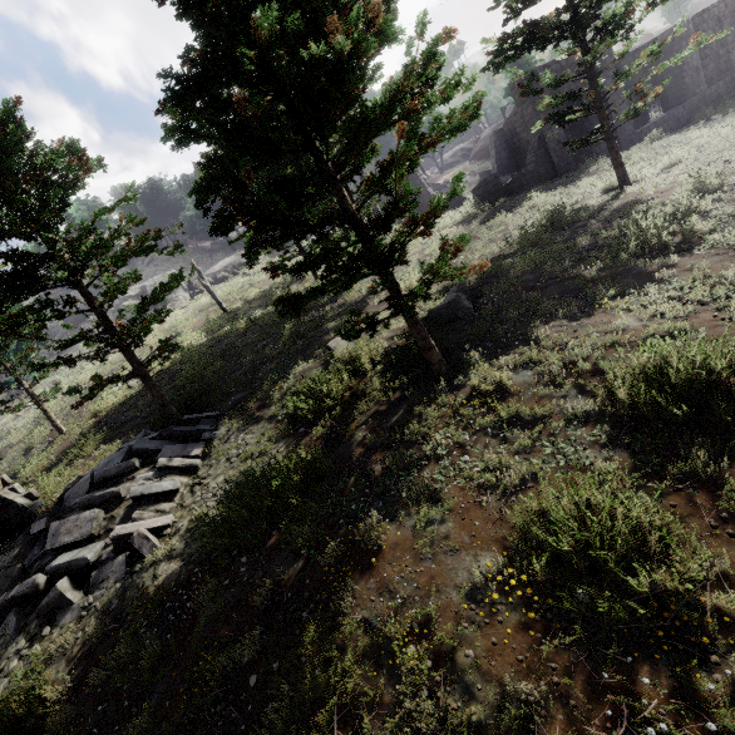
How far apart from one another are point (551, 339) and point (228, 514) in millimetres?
7356

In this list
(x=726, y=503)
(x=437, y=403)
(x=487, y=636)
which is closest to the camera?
(x=487, y=636)

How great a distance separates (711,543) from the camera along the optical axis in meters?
4.36

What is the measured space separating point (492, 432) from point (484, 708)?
12.7ft

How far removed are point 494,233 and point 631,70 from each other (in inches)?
275

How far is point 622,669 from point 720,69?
3702 centimetres

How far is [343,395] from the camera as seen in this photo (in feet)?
33.3

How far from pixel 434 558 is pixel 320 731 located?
7.10 feet

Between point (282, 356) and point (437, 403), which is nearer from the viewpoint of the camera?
point (437, 403)

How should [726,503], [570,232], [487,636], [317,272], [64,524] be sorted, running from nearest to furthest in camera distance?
[487,636] < [726,503] < [64,524] < [570,232] < [317,272]

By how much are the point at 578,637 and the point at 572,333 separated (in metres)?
5.87

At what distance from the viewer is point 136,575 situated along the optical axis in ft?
26.4

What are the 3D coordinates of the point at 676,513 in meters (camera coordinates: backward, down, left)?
(-4.75, 1.65, -3.51)

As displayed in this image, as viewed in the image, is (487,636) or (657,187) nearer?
(487,636)

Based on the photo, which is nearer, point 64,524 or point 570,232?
point 64,524

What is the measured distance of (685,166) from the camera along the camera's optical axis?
1558 centimetres

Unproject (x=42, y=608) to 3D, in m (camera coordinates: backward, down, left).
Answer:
(-8.42, 5.09, 6.89)

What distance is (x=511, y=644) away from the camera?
4.15 m

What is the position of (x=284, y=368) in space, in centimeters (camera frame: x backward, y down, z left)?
(-1333, 0, 281)

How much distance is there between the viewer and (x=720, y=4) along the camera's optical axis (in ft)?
81.1

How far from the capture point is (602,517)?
4546mm

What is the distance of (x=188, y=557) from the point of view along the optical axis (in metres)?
7.75

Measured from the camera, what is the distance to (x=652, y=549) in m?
4.38
